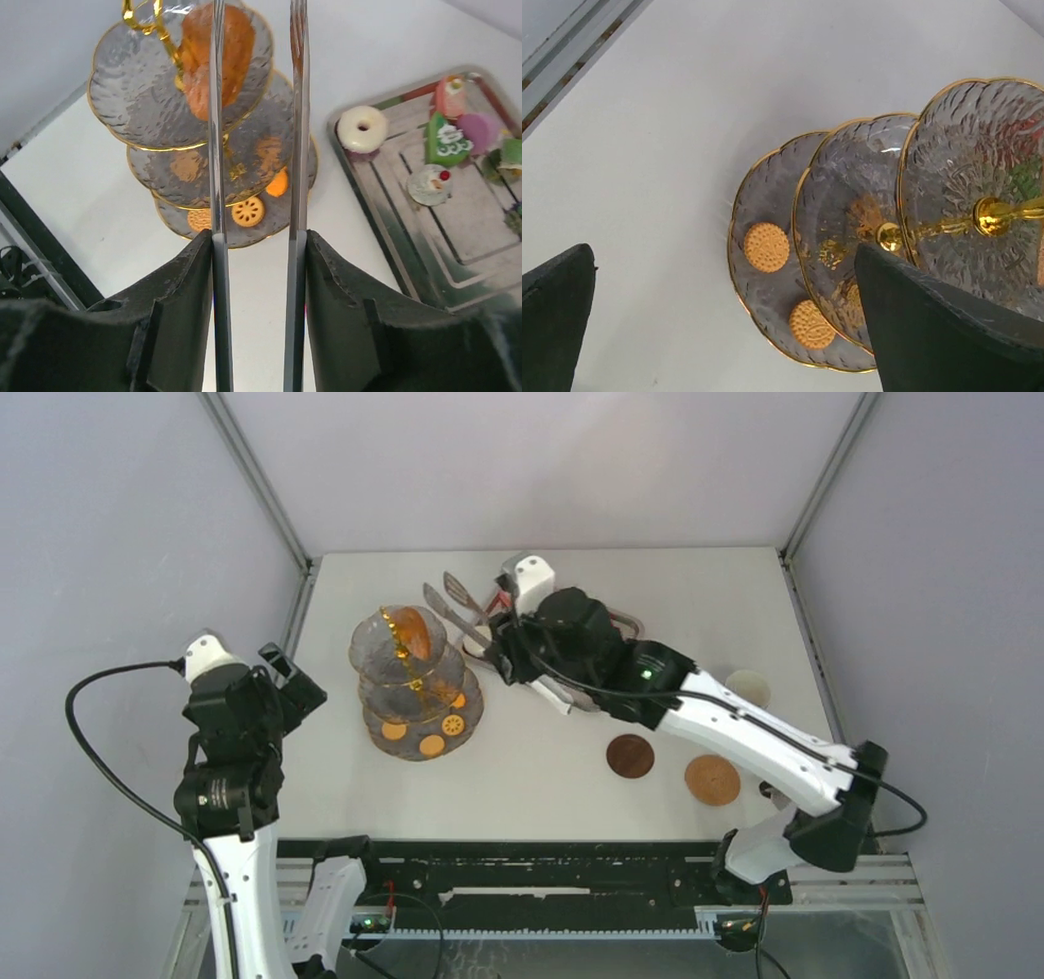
fingertip-to-stand near (967, 155) lateral offset	5 inches to the right
the stand near (967, 155) approach depth from the jaw tips	4 inches
